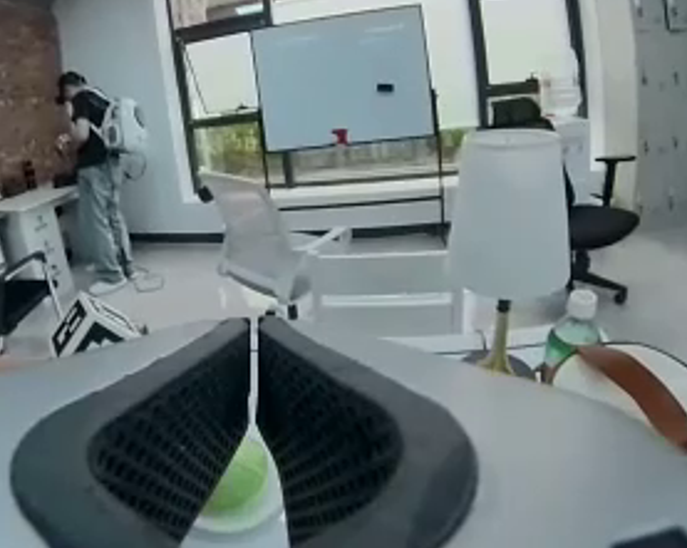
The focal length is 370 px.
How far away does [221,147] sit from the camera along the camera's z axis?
3.110 m

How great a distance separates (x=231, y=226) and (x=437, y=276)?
41.32 inches

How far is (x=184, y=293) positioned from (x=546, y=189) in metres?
2.469

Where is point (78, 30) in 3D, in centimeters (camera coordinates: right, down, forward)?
(-237.0, -207.4, 231.2)

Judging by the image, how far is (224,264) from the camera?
1.796m

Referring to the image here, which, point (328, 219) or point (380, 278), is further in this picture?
point (328, 219)

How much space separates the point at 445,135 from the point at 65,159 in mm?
3455

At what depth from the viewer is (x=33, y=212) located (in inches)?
77.32

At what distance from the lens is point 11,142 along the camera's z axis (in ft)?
6.843

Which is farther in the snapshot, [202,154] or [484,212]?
[202,154]

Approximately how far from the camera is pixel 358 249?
2.961m

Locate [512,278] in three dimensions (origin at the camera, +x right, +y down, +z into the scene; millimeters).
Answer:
(193, 12, 446)

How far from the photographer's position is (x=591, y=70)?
2.607 meters

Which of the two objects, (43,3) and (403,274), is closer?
(403,274)

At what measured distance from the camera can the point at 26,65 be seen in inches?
80.29

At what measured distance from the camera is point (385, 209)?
298.4 cm

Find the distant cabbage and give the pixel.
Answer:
(239, 487)

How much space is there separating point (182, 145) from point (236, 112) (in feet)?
1.904
